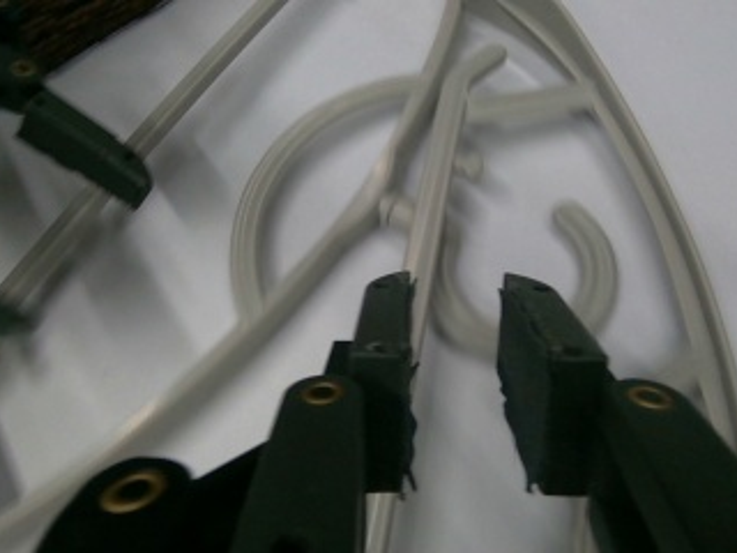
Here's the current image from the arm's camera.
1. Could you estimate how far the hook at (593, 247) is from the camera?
The z-distance from the camera to the hook at (593, 247) is 16 cm.
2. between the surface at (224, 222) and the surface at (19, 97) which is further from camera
Between the surface at (224, 222) and the surface at (19, 97), the more distant from the lens is the surface at (224, 222).
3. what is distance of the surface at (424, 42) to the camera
The surface at (424, 42) has a depth from the camera of 23 cm.
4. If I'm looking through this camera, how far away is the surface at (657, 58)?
The surface at (657, 58) lies at roughly 20 cm from the camera.
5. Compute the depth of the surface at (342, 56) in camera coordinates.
From the lens, the surface at (342, 56) is about 23 cm away.
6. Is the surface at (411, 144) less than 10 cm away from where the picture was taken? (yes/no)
no
